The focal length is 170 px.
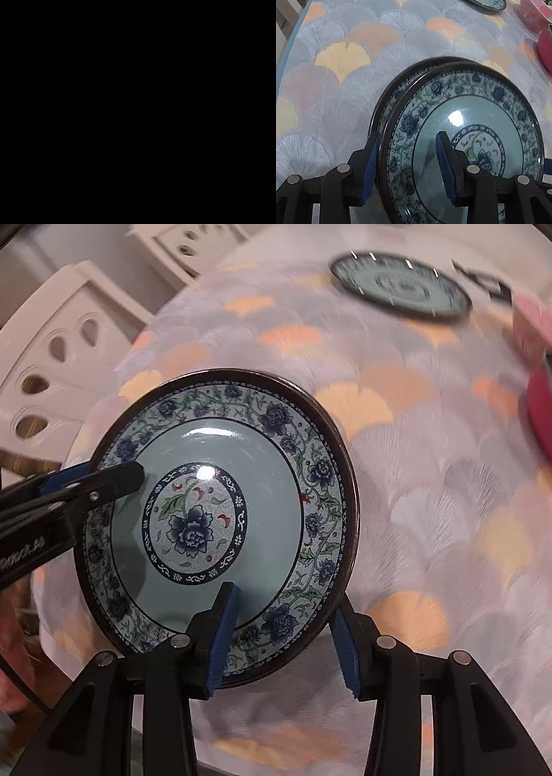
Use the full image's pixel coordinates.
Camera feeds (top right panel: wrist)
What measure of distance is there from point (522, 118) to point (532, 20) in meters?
0.305

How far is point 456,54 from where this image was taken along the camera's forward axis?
0.204 metres

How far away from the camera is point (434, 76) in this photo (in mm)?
133

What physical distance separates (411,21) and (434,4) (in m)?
0.068

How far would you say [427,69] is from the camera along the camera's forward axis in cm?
14.4

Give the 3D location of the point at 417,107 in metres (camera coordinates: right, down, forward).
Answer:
(0.003, -0.003, 0.129)

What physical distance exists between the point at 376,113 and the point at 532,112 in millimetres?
163

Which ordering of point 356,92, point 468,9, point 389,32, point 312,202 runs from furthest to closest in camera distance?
point 468,9, point 389,32, point 356,92, point 312,202

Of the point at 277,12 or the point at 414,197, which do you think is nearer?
the point at 414,197

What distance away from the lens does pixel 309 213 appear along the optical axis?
0.062m

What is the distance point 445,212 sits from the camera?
123 millimetres

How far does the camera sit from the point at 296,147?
11.9 cm

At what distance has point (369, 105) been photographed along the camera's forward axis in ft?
0.500

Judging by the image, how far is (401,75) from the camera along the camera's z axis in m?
0.133

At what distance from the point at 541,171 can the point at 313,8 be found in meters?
0.331

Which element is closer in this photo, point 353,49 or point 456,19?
point 353,49

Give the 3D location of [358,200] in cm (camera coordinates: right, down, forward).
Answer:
(-2.4, 4.1, 6.8)
